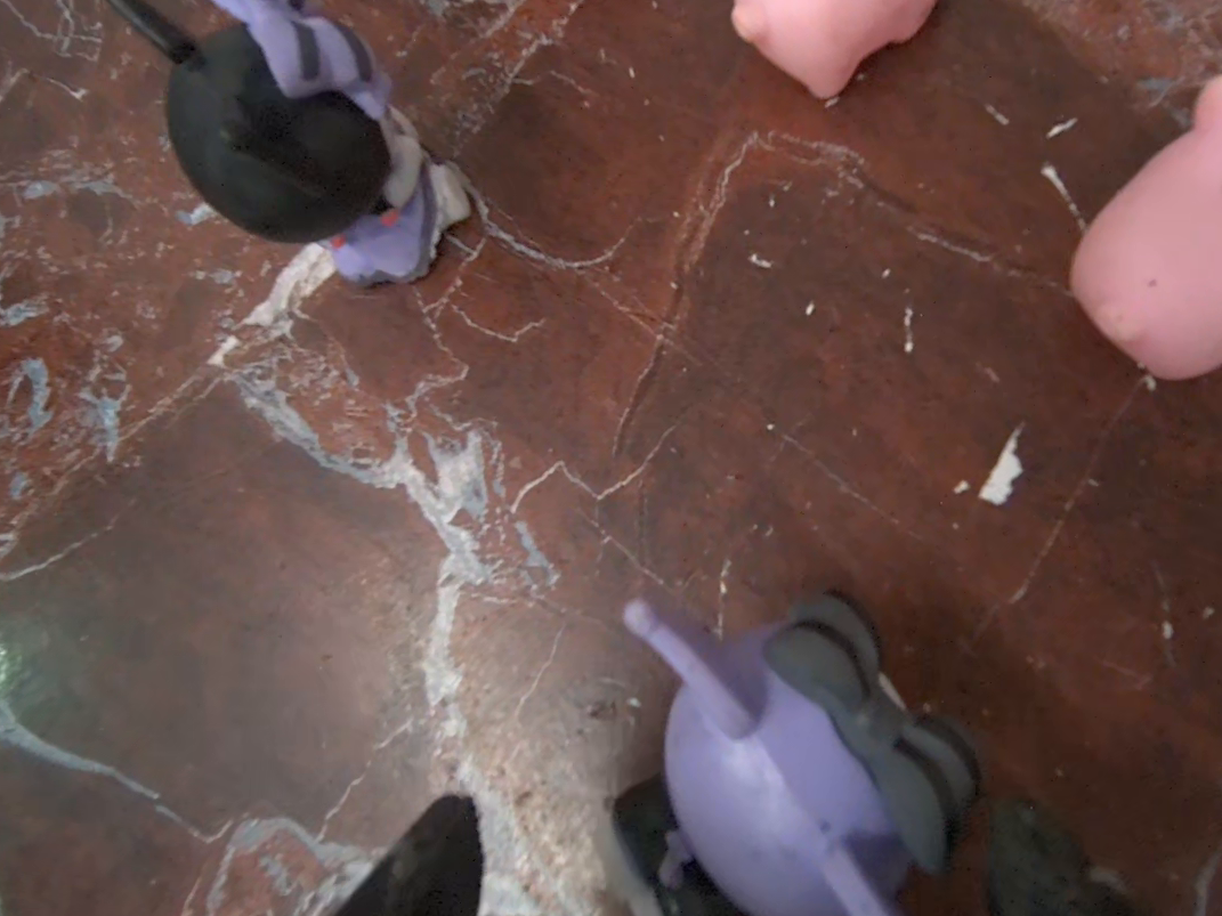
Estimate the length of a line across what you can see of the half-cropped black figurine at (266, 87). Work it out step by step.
True size ≈ 3.3 cm
Edge pixels: (176, 154), (347, 28)
Size in pixels = √((347 − 176)² + (154 − 28)²) = 212 px
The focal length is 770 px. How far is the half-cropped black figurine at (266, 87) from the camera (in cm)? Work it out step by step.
Distance = focal length × true size ÷ size in pixels = 770 × 3.3 ÷ 212 = 12.0 cm
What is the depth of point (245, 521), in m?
0.150
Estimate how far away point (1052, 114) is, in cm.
14.8
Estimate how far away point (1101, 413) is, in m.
0.133
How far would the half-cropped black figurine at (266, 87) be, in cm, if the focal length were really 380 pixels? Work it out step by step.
Distance = focal length × true size ÷ size in pixels = 380 × 3.3 ÷ 212 = 5.9 cm
